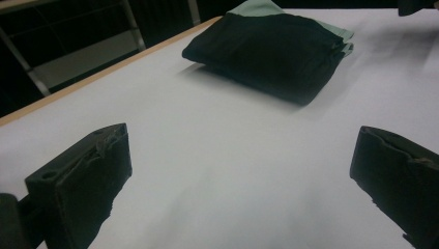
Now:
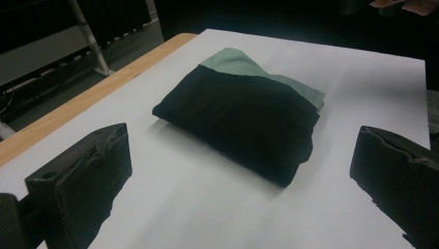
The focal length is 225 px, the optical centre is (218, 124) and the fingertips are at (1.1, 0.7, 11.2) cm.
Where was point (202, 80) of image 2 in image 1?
[228, 23]
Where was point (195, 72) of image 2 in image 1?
[223, 19]
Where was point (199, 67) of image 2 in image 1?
[227, 15]
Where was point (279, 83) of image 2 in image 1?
[301, 17]
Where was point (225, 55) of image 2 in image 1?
[252, 3]
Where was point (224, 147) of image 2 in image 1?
[244, 73]
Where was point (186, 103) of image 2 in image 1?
[212, 40]
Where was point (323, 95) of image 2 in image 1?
[352, 33]
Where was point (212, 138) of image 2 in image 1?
[233, 65]
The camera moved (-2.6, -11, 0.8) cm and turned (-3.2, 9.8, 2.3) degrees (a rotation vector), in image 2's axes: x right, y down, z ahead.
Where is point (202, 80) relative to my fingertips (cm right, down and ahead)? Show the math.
Match in image 1: (228, 23)
Lens distortion: small
Without the rotation = (228, 23) rotated by (3.2, -9.8, -2.3) degrees = (185, 7)
Shift in y = 7 - 80 = -73 px
Pixels from centre = 7 - 124 = -117 px
Depth = (focal length · move down - pixels from centre · move ahead) / shift = (225 · (-11) - (-117) · 0.8) / (-73) = (-2475 - (-93.6)) / (-73) = -2381.4 / (-73) = 32.6 cm
Right of the camera = (x - centre x) · depth / focal length = (202 - 218) · 32.6 / 225 = -2.3 cm
Down from the camera = (y - centre y) · depth / focal length = (80 - 124) · 32.6 / 225 = -6.4 cm
From the fingertips = (right, down, depth) - fingertips = (-2.3, -6.4, 32.6) - (1.1, 0.7, 11.2) = (-3.4, -7.1, 21.4) cm
Would closing now pinch that exact spot? no
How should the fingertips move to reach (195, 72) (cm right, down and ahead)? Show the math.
Match in image 1: (223, 19)
Lens distortion: small
Without the rotation = (223, 19) rotated by (3.2, -9.8, -2.3) degrees = (179, 2)
Shift in y = 2 - 72 = -70 px
Pixels from centre = 2 - 124 = -122 px
Depth = (focal length · move down - pixels from centre · move ahead) / shift = (225 · (-11) - (-122) · 0.8) / (-70) = (-2475 - (-97.6)) / (-70) = -2377.4 / (-70) = 34.0 cm
Right of the camera = (x - centre x) · depth / focal length = (195 - 218) · 34.0 / 225 = -3.5 cm
Down from the camera = (y - centre y) · depth / focal length = (72 - 124) · 34.0 / 225 = -7.9 cm
From the fingertips = (right, down, depth) - fingertips = (-3.5, -7.9, 34.0) - (1.1, 0.7, 11.2) = (-4.6, -8.6, 22.8) cm
Would closing now pinch that exact spot? no
